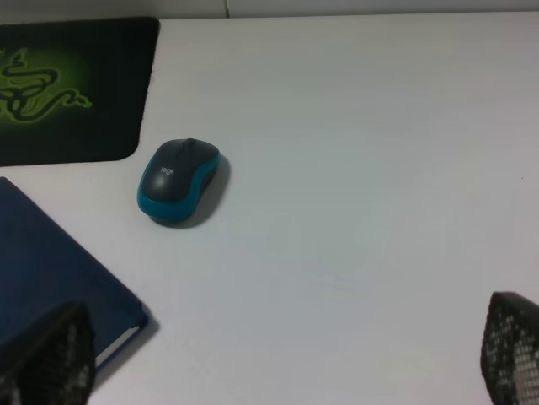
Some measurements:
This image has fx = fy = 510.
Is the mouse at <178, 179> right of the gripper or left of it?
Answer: left
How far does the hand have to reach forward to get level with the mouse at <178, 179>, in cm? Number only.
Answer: 30.8
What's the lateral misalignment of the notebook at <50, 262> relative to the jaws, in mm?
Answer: left 182
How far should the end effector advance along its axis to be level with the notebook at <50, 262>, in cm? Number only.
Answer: 27.2
